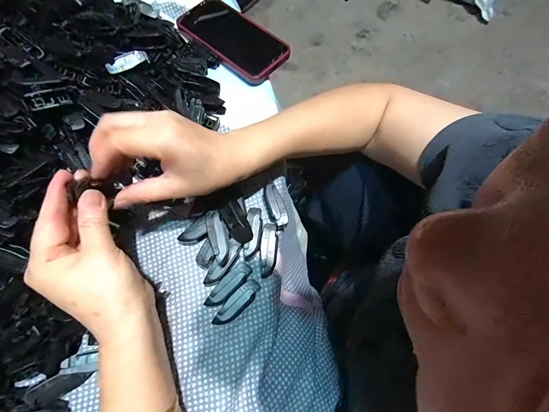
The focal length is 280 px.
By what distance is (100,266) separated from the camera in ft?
0.632

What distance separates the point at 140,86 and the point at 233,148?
18.0 cm

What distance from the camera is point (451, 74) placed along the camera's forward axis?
1378 mm

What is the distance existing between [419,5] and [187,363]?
193.9cm

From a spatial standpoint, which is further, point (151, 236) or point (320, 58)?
point (320, 58)

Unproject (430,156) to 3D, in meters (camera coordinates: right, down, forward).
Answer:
(0.150, -0.048, 0.272)

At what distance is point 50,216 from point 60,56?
0.229 meters

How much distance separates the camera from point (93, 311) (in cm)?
19.2

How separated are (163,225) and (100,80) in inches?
6.98

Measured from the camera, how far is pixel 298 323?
1.185ft

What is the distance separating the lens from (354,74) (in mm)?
1400

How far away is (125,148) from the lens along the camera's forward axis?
0.208 meters

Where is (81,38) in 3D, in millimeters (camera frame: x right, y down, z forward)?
(-233, -202, 342)

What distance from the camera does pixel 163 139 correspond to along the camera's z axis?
0.211 m

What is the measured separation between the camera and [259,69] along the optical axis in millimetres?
458

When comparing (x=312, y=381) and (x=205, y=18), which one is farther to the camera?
(x=205, y=18)

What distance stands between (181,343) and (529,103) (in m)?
1.913

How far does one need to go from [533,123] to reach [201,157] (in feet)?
0.855

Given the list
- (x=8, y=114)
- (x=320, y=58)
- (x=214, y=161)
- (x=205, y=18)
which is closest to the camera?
(x=214, y=161)

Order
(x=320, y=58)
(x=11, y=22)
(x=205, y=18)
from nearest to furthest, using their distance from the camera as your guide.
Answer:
(x=11, y=22) < (x=205, y=18) < (x=320, y=58)

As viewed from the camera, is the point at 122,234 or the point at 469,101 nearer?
the point at 122,234

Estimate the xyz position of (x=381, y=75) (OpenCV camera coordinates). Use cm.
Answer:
(53.8, -65.9, 142.9)

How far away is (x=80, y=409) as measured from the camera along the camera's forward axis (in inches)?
10.37
